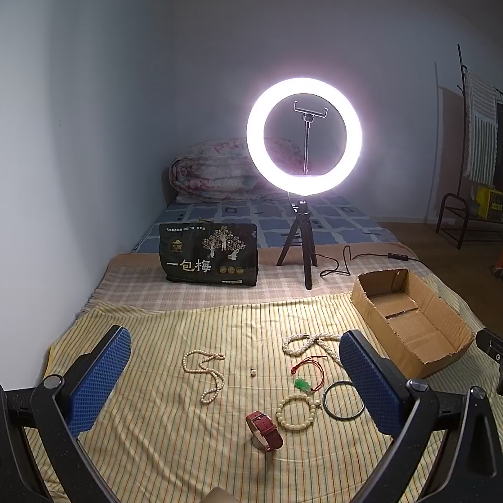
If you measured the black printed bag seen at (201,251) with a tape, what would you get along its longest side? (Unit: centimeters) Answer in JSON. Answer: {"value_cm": 23.8}
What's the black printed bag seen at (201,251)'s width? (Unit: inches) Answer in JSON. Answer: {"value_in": 5.7}
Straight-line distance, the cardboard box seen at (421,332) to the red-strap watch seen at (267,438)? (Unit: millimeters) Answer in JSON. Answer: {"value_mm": 384}
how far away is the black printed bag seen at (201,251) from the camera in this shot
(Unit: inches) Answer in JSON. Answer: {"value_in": 23.3}
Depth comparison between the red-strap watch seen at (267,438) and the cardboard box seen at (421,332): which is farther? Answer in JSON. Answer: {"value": "cardboard box"}
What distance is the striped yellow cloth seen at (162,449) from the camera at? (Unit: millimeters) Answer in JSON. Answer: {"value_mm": 258}
